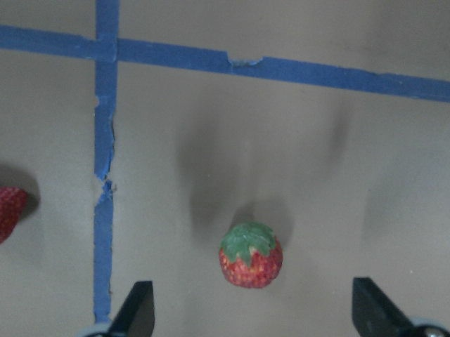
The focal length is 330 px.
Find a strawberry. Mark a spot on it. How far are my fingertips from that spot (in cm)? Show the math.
Where the fingertips would meet: pixel (250, 286), depth ≈ 16.0 cm
Strawberry: pixel (250, 253), depth ≈ 15.2 cm
Forward = object depth − fingertip depth = 15.2 − 16.0 = -0.8 cm
Right of the fingertips ≈ -0.1 cm
Down from the fingertips ≈ -1.9 cm
Straight-line distance = √(forward² + right² + down²) = √((-0.8)² + (-0.1)² + (-1.9)²) = 2.1 cm
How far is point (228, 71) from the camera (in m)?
0.15
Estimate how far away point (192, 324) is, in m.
0.20
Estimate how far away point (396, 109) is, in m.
0.16
